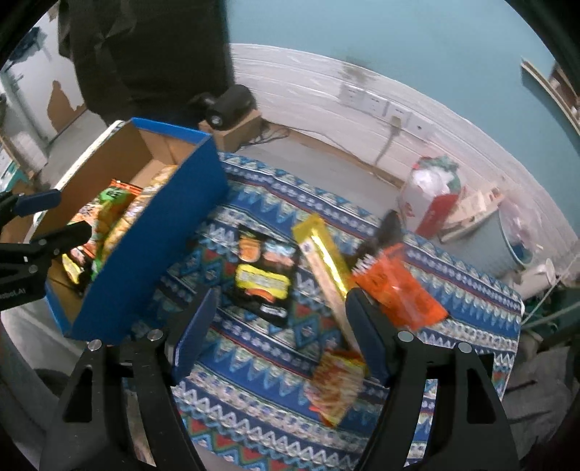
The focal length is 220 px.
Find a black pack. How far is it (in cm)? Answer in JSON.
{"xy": [265, 275], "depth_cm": 25.8}
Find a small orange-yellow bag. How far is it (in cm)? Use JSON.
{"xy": [337, 384], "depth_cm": 18.9}
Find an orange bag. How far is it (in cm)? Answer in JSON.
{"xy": [402, 286], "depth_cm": 21.3}
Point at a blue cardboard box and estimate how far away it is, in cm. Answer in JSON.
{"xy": [156, 231], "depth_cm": 23.4}
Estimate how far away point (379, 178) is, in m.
0.845
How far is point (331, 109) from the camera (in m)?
0.739
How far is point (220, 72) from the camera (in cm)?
74.6
